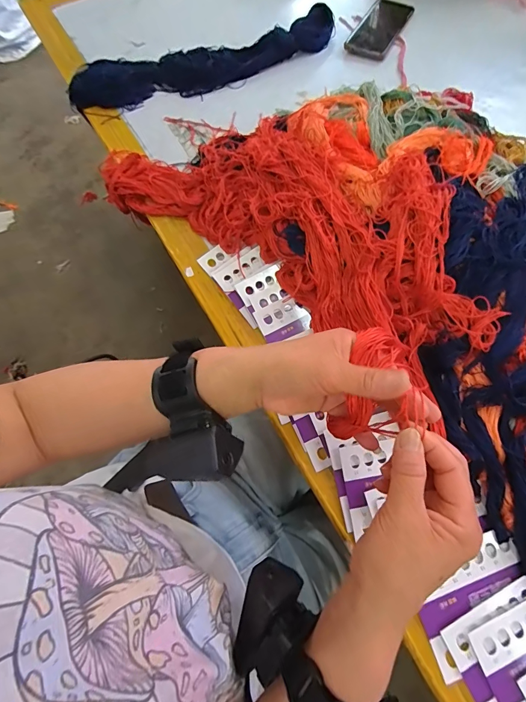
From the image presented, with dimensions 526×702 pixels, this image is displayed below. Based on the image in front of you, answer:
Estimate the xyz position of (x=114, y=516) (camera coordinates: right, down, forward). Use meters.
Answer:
(-0.088, 0.099, 0.245)

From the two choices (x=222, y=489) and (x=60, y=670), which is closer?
(x=60, y=670)

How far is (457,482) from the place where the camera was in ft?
0.704

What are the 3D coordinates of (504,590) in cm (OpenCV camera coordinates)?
(21.0, 20.3, 29.6)

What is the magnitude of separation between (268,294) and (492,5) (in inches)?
28.67

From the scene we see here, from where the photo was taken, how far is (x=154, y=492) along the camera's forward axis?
373mm

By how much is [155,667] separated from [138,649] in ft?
0.041

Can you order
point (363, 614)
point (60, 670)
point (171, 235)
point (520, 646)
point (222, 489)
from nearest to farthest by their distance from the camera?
1. point (60, 670)
2. point (363, 614)
3. point (520, 646)
4. point (222, 489)
5. point (171, 235)

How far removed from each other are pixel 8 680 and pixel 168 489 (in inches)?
8.39

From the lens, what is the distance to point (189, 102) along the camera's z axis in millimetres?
572

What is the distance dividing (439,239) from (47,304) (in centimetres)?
143.1

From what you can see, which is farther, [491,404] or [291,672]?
[491,404]

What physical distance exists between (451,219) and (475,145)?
0.145 m

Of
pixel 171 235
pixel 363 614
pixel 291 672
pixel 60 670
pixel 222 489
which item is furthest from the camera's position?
pixel 171 235

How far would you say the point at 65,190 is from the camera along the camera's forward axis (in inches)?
57.94

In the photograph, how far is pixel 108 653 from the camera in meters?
0.198

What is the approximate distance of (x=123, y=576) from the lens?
21.8 centimetres

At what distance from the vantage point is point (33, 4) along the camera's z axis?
0.709 metres

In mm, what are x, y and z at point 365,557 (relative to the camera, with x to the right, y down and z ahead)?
(65, 122, 219)

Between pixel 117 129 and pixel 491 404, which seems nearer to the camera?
pixel 491 404

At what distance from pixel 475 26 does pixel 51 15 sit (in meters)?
0.818

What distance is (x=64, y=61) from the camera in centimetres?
76.6

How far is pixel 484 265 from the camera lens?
320 mm
